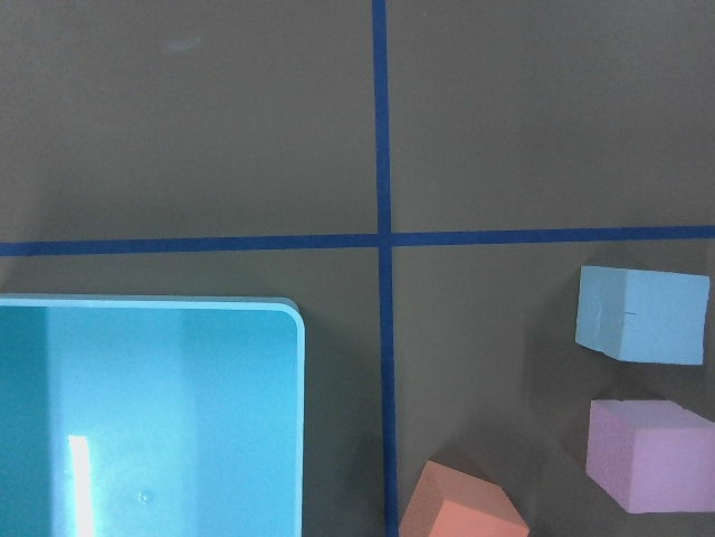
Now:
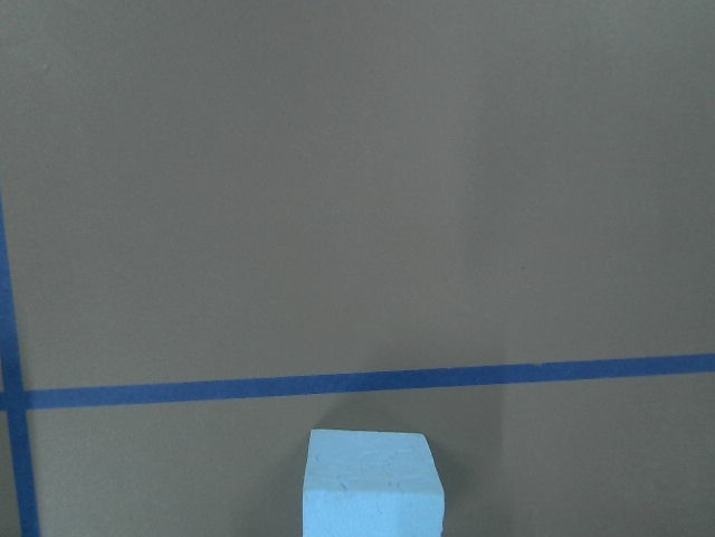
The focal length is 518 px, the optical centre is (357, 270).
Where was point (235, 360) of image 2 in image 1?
[534, 215]
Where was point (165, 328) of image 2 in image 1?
[490, 191]
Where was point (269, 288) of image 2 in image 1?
[560, 166]
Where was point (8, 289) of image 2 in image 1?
[387, 161]
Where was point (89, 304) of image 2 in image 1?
[441, 173]
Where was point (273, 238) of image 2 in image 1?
[564, 132]
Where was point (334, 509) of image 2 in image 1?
[645, 285]
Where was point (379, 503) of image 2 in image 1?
[672, 282]
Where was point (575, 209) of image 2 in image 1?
out of view
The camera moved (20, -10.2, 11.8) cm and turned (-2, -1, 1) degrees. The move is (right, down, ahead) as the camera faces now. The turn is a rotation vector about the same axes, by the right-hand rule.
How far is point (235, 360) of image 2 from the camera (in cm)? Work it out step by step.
Same point in image 1: (534, 215)
Lens distortion: small
Corrected for the turn = (534, 215) rotated by (2, 1, -1) degrees = (544, 193)
Shift in x = 544 - 235 = 309 px
Pixels from centre = 544 - 357 = 187 px
Depth = (focal length * move right - pixels from centre * move ahead) / shift = (518 * 20 - 187 * 11.8) / 309 = (10360 - 2206.6) / 309 = 8153.4 / 309 = 26.4 cm
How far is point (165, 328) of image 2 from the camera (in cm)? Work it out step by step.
Same point in image 1: (490, 191)
Lens distortion: small
Corrected for the turn = (490, 191) rotated by (2, 1, -1) degrees = (499, 170)
Shift in x = 499 - 165 = 334 px
Pixels from centre = 499 - 357 = 142 px
Depth = (focal length * move right - pixels from centre * move ahead) / shift = (518 * 20 - 142 * 11.8) / 334 = (10360 - 1675.6) / 334 = 8684.4 / 334 = 26.0 cm
